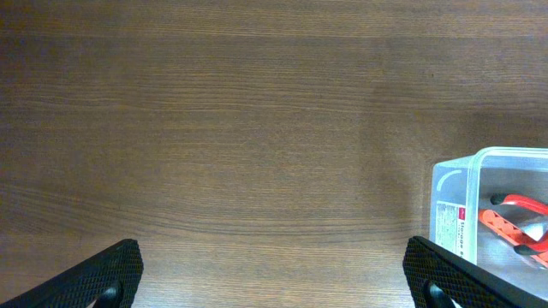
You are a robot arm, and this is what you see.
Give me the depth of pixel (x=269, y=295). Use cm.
roughly 35.6 cm
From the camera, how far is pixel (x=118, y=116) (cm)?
roughly 38.5 cm
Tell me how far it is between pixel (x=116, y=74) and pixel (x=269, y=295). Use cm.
roughly 36.7 cm
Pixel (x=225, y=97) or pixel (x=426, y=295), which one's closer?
pixel (x=426, y=295)
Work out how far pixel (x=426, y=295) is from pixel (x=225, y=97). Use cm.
roughly 34.0 cm
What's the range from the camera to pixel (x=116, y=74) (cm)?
roughly 39.1 cm
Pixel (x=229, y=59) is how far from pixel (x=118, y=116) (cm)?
roughly 17.3 cm
